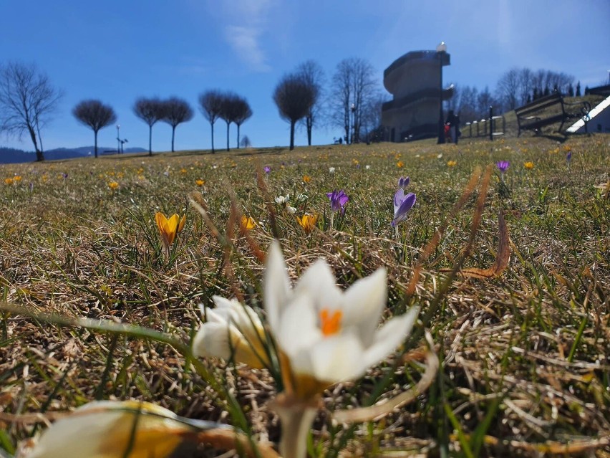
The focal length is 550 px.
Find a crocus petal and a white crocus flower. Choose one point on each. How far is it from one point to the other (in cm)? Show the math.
Crocus petal: at (276, 284), depth ≈ 17.9 cm
White crocus flower: at (328, 325), depth ≈ 18.0 cm
Gap in the image plane ≈ 2.2 cm
Depth gap = 18.0 - 17.9 = 0.1 cm
Distance = √(gap in the image plane² + depth gap²) = √(2.2² + 0.1²) = 2.2 cm
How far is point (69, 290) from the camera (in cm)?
19.6
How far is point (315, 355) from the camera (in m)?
0.178
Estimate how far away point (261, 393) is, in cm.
18.5
